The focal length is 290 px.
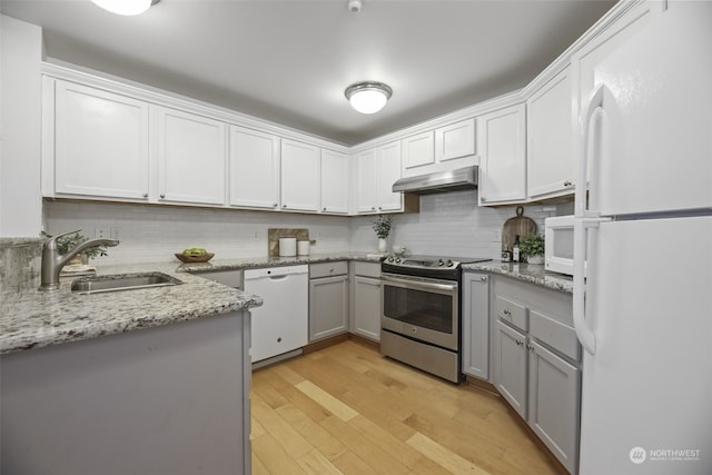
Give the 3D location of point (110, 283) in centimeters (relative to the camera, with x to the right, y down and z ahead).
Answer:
(-151, 28, 179)

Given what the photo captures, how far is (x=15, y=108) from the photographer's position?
1723 mm

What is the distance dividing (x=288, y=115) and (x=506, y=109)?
2188 millimetres

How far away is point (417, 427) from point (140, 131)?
115 inches

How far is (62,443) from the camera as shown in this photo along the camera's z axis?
30.2 inches

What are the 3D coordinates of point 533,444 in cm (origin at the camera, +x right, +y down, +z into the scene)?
(102, 119, 168)

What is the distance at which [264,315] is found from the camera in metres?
2.60

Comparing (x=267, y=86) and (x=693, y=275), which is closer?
(x=693, y=275)

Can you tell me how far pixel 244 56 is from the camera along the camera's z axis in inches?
85.6

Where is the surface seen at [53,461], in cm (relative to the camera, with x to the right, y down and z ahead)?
(-79, 58, 76)

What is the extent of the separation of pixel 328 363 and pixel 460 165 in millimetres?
2217

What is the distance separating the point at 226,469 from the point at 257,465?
0.61 m

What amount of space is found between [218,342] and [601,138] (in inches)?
55.1

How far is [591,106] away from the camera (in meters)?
0.88

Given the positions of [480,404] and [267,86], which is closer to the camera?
[480,404]

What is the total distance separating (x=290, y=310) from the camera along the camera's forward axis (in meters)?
2.79

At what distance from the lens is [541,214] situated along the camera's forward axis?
2.49 meters

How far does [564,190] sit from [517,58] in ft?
3.65

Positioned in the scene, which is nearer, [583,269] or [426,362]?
[583,269]

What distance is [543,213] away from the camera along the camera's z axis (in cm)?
247

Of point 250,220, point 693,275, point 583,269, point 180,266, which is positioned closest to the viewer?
point 693,275

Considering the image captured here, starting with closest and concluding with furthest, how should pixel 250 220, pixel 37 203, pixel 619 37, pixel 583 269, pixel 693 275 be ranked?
pixel 693 275, pixel 583 269, pixel 619 37, pixel 37 203, pixel 250 220

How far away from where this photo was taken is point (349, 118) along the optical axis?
3340mm
